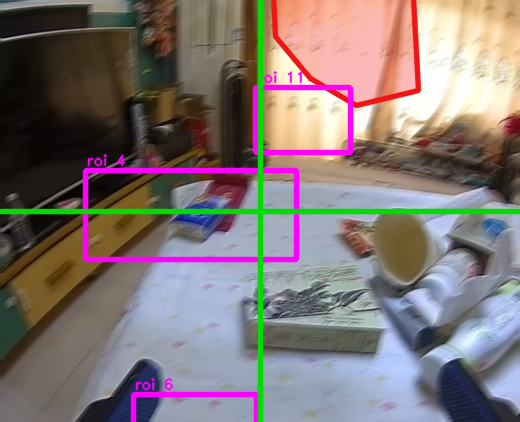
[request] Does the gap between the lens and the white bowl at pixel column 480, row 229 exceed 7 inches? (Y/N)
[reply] Y
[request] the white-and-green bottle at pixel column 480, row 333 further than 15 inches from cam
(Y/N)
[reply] N
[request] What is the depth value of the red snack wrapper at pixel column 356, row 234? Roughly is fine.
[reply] 18 inches
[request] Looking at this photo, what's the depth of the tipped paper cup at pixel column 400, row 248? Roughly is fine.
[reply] 14 inches
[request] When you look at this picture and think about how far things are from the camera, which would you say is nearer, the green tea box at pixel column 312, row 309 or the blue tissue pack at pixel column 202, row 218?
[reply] the green tea box
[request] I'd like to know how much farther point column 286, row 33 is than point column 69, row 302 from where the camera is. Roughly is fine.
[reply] 47 inches
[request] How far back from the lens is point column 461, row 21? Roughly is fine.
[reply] 85 inches
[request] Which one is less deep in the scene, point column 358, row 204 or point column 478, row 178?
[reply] point column 358, row 204
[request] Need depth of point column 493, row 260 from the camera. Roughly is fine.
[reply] 10 inches
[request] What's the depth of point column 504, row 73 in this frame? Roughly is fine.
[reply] 86 inches
